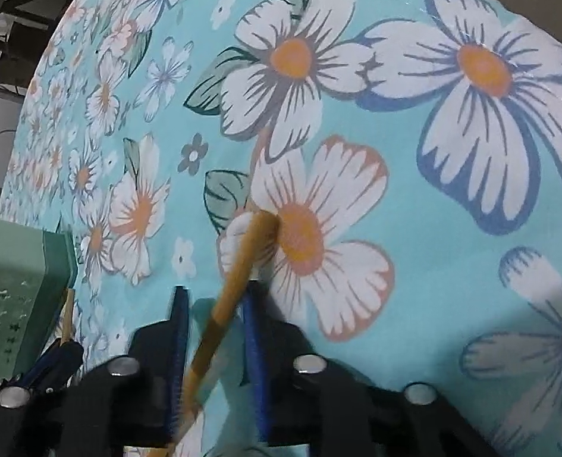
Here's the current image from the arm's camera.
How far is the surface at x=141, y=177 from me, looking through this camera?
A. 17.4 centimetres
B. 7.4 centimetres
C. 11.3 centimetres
A. 17.4 centimetres
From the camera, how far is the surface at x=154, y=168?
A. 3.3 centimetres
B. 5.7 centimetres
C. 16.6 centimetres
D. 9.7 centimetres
C. 16.6 centimetres
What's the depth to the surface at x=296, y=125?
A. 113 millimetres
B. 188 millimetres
A. 113 millimetres
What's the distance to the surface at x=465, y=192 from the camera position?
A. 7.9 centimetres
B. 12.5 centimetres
A. 7.9 centimetres
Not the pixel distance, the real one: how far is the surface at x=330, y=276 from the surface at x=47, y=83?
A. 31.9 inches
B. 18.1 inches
B. 18.1 inches
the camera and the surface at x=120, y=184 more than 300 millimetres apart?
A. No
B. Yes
A. No
